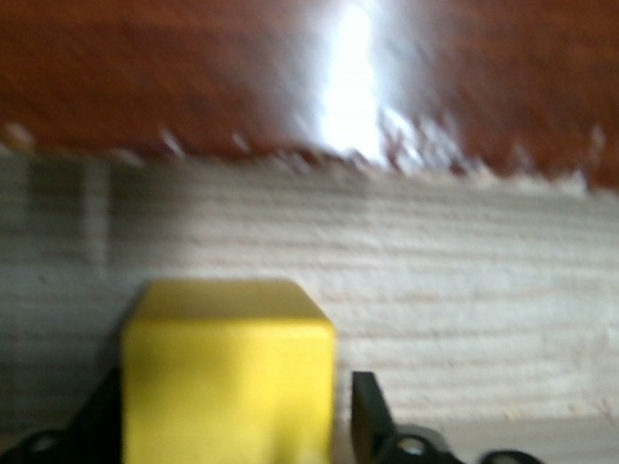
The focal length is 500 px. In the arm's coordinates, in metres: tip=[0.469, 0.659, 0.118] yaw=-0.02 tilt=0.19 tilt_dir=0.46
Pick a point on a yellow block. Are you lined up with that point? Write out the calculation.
Yellow block: pixel (229, 399)
Where the gripper would land: (246, 393)
Error right in the image ~ -0.008 m
Error up in the image ~ 0.016 m
Image right, in the arm's axes = (cos(yaw), sin(yaw)) = (cos(-0.02), sin(-0.02)) = (1.000, -0.020)
Image up, in the arm's axes = (-sin(yaw), cos(yaw)) = (0.020, 1.000)
Move = error right * image right + error up * image up = -0.008 * (1.000, -0.020) + 0.016 * (0.020, 1.000) = (-0.008, 0.016) m
New position = tip + move = (0.469, 0.659) + (-0.008, 0.016) = (0.461, 0.675) m
Length of the move = sqrt((-0.008)**2 + 0.016**2) = 0.018 m
Lined up (within 0.02 m)? 0.018 < 0.02, so yes
